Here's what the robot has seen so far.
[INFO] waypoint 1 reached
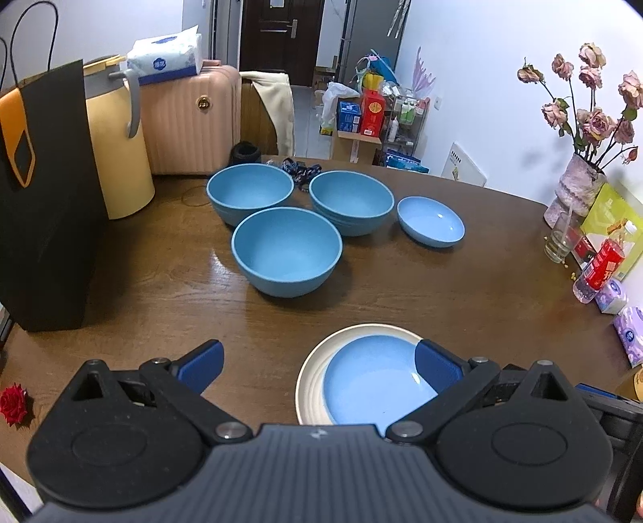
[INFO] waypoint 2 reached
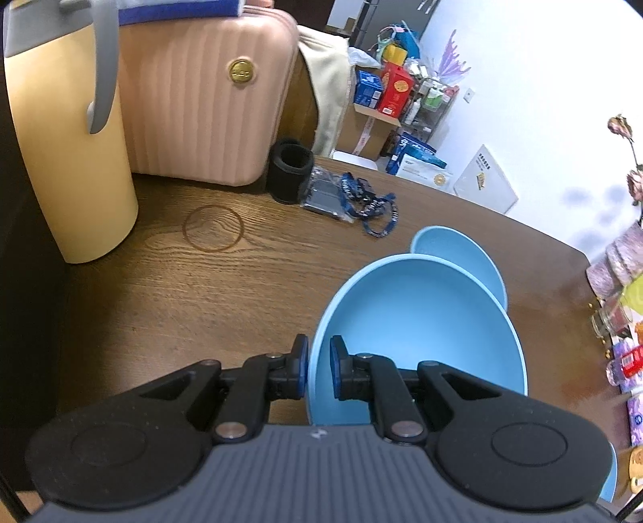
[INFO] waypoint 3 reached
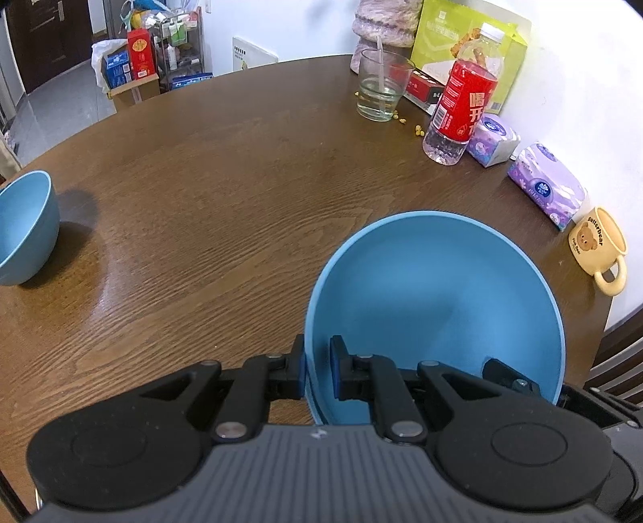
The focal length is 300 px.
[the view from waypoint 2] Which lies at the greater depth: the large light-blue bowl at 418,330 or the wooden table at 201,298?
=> The wooden table.
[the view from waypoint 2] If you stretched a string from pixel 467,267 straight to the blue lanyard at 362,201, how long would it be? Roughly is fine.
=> 19 centimeters.
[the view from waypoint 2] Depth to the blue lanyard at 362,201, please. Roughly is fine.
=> 46 centimeters.
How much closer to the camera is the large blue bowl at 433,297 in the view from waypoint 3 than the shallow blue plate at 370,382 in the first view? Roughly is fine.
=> 15 centimeters.
